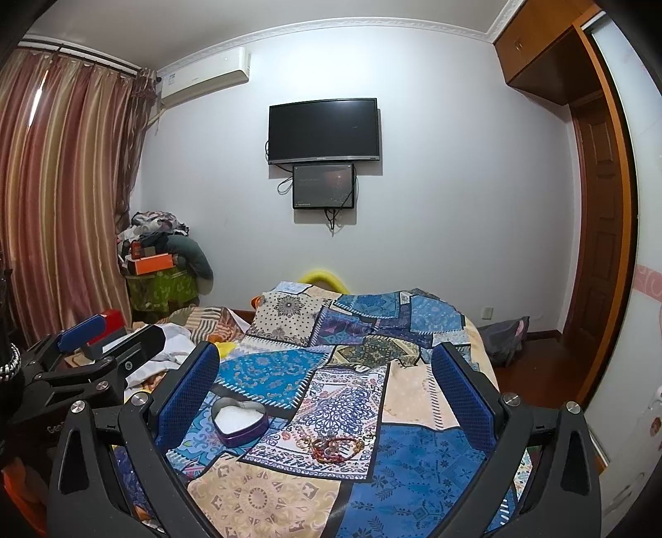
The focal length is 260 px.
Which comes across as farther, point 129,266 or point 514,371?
point 129,266

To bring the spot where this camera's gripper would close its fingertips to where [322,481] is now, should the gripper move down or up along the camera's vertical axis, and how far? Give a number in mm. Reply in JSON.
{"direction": "down", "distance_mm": 205}

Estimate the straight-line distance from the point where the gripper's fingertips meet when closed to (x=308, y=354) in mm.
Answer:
578

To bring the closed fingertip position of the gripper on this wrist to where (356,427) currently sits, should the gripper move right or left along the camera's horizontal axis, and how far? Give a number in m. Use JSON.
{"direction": "right", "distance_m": 0.051}

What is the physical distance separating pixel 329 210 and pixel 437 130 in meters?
0.945

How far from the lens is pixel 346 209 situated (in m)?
1.644

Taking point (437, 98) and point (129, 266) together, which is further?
point (129, 266)

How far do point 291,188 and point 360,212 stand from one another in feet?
1.640

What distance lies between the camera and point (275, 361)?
0.606 meters

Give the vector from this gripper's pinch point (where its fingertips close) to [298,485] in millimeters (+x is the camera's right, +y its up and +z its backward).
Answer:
(-28, -210, -91)

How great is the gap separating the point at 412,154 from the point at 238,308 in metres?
1.716

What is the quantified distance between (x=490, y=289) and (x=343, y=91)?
1770mm

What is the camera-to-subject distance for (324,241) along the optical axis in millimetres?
1722

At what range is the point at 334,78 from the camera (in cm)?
143.3

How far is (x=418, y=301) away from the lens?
0.970 meters

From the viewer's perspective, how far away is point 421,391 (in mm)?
447

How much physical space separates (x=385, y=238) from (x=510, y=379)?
4.194ft

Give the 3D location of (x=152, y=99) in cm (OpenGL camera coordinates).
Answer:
(-164.5, 168.4, -162.1)

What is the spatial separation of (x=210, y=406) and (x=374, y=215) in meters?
1.473

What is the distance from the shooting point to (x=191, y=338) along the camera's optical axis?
109.3cm

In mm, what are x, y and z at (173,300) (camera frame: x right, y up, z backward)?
(-1046, -189, -1575)

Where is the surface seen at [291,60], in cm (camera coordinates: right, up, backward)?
(-23.4, 162.9, -143.8)

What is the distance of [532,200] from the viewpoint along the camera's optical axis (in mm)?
1357

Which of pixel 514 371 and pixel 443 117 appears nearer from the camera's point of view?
pixel 514 371

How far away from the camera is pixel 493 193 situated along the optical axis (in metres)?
1.422
